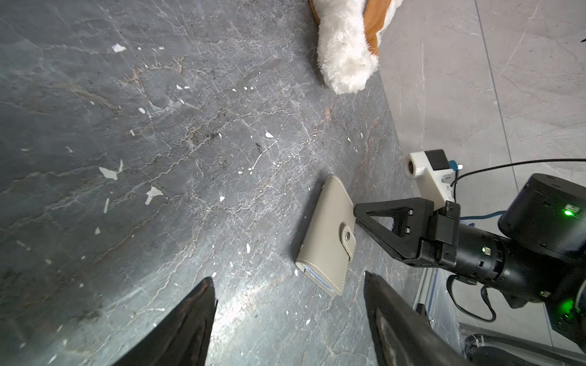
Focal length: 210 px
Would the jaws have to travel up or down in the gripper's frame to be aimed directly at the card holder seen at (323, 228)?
down
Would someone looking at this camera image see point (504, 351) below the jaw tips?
yes
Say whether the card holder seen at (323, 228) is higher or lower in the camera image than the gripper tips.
higher
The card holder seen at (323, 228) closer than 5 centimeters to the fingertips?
no
